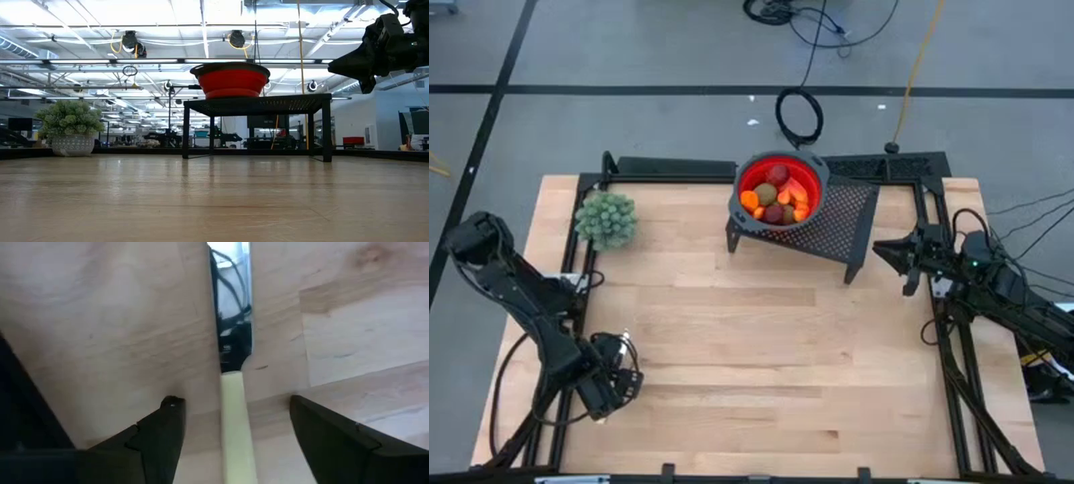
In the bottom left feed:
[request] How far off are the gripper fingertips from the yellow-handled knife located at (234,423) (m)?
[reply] The gap between the jaw tips and the yellow-handled knife located at (234,423) is about 0.011 metres.
